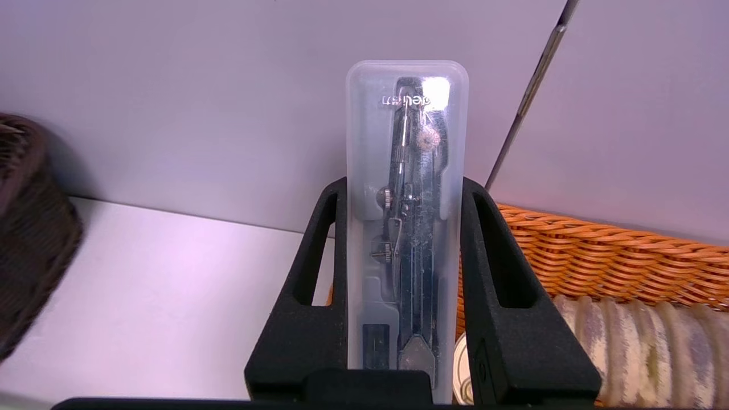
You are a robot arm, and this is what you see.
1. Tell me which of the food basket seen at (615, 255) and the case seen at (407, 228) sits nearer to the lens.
case
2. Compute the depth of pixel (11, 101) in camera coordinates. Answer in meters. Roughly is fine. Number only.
0.25
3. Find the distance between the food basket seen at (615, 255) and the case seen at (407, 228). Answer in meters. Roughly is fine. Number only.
0.18
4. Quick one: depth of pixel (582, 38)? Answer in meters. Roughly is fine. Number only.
0.15
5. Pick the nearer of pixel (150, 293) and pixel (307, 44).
pixel (307, 44)
